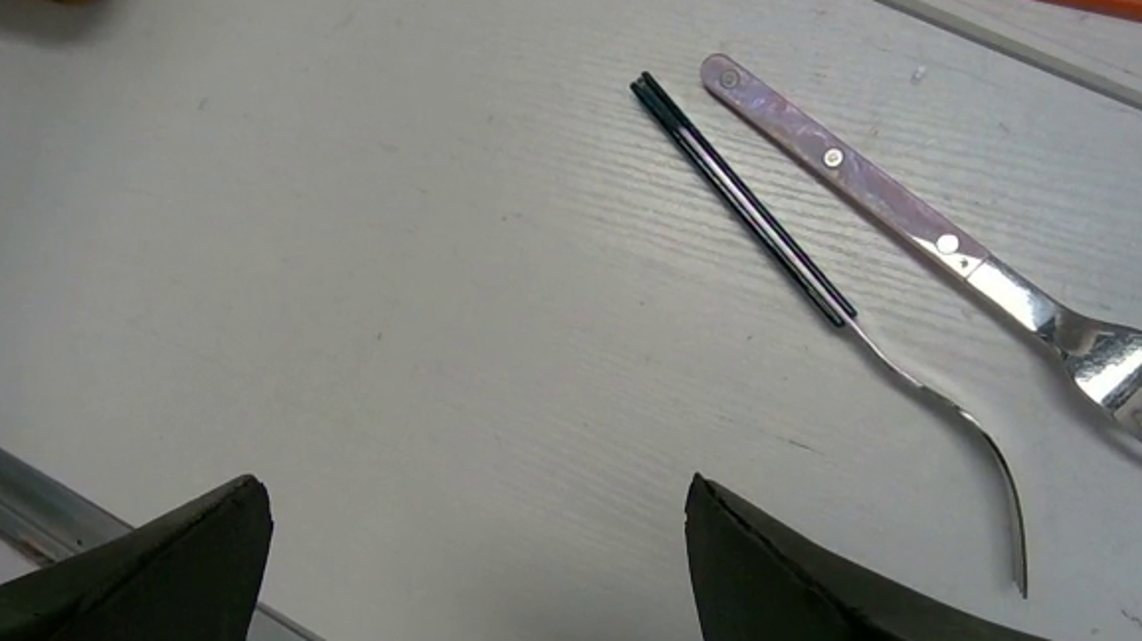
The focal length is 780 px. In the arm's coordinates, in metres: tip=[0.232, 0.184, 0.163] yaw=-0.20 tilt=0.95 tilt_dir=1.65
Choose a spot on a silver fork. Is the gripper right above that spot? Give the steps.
Silver fork: pixel (1099, 353)
Going straight down, the gripper lands at: (636, 461)
Offset right in the picture: about 0.143 m
Offset up in the picture: about 0.037 m
Picture right, in the arm's axes = (cos(yaw), sin(yaw)) = (cos(-0.20), sin(-0.20)) = (0.980, -0.199)
Picture up, in the arm's axes = (-sin(yaw), cos(yaw)) = (0.199, 0.980)
Move = offset right * picture right + offset up * picture up = 0.143 * (0.980, -0.199) + 0.037 * (0.199, 0.980) = (0.148, 0.008) m
Goal = tip + move = (0.232, 0.184) + (0.148, 0.008) = (0.380, 0.192) m
Distance to move = sqrt(0.148^2 + 0.008^2) = 0.148 m
Lined up (within 0.02 m)? 0.148 >= 0.02, so no
